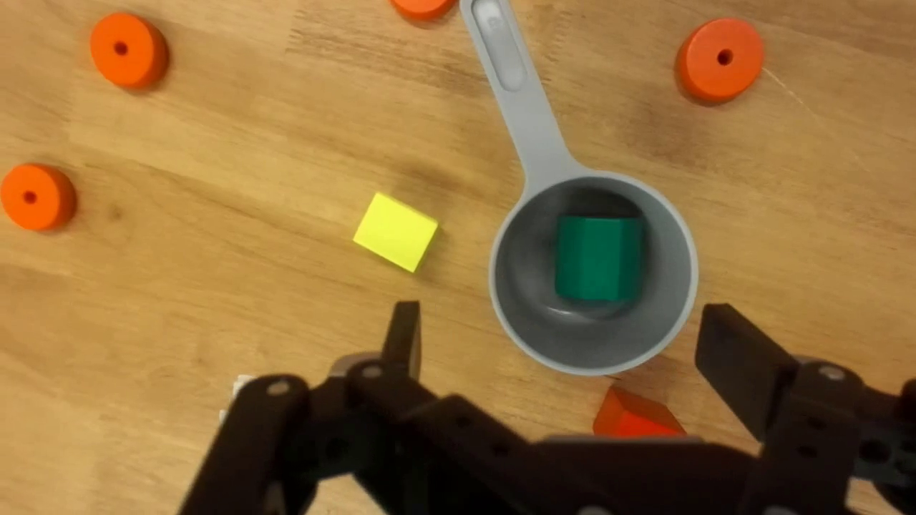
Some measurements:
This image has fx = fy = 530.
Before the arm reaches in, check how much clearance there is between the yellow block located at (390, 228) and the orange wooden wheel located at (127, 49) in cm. 13.2 centimeters.
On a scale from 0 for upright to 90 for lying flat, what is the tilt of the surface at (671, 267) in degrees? 7 degrees.
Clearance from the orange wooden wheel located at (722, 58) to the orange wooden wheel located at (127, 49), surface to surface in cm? 25.7 centimeters.
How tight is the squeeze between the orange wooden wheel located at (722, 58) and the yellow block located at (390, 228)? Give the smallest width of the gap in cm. 13.3 centimeters.
